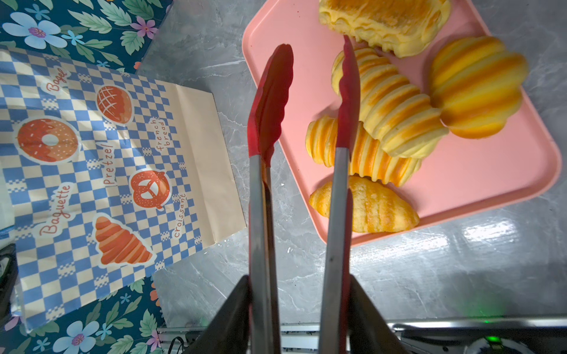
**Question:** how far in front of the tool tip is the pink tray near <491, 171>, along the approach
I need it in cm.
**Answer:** Approx. 12.3 cm.

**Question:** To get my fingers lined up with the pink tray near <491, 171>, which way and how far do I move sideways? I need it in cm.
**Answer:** Looks like 20.7 cm right.

